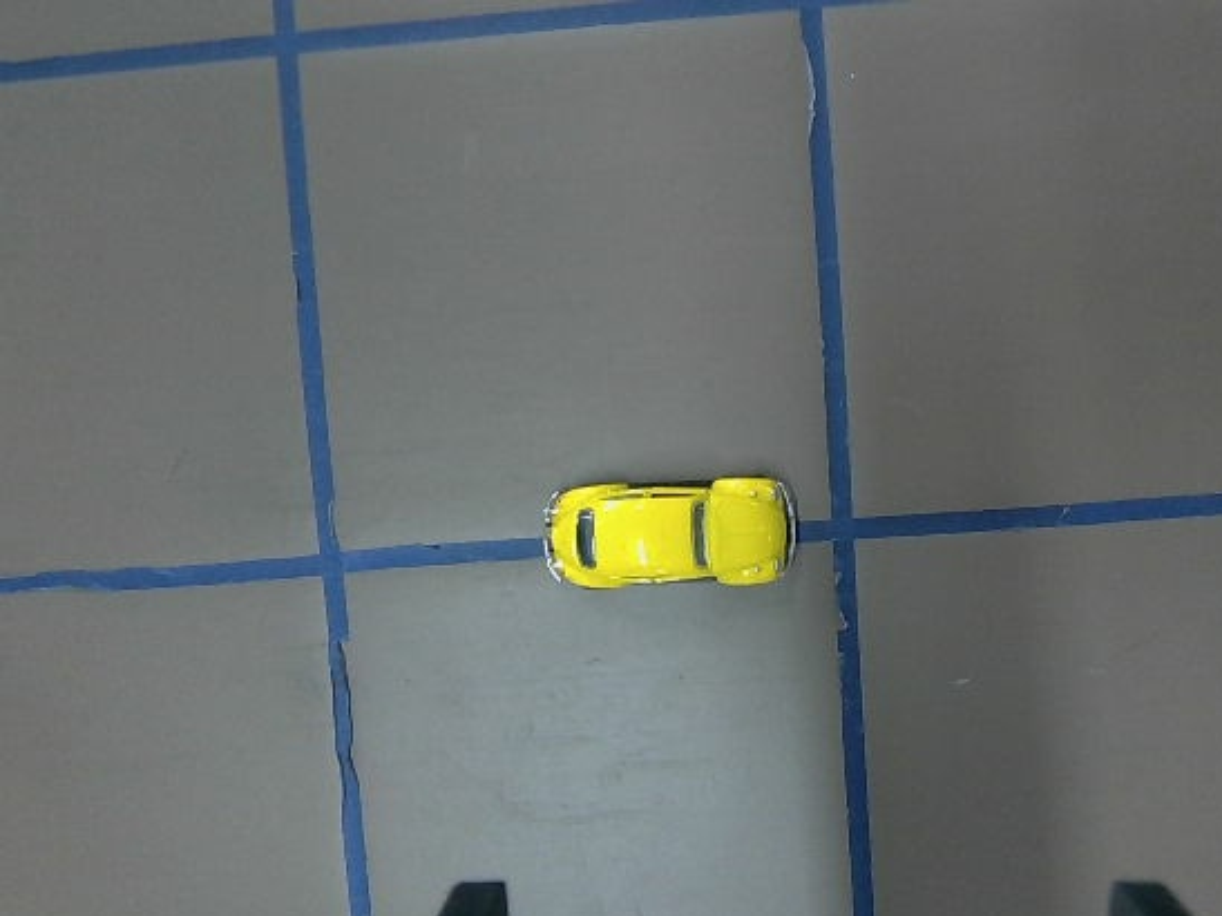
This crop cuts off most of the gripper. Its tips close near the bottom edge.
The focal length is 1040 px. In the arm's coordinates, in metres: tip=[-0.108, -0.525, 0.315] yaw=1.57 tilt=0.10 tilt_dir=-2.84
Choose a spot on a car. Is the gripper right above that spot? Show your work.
Car: at (722, 530)
Going straight down, the gripper lands at: (775, 649)
Gap right in the picture ≈ -0.022 m
Gap up in the picture ≈ 0.057 m
Picture right, in the arm's axes = (cos(yaw), sin(yaw)) = (cos(1.57), sin(1.57)) = (0.001, 1.000)
Picture up, in the arm's axes = (-sin(yaw), cos(yaw)) = (-1.000, 0.001)
Move = gap right · picture right + gap up · picture up = -0.022 · (0.001, 1.000) + 0.057 · (-1.000, 0.001) = (-0.057, -0.022) m
New position = tip + move = (-0.108, -0.525) + (-0.057, -0.022) = (-0.165, -0.547) m
Distance to move = √((-0.057)² + (-0.022)²) = 0.061 m
Lined up (within 0.02 m)? 0.061 ≥ 0.02, so no
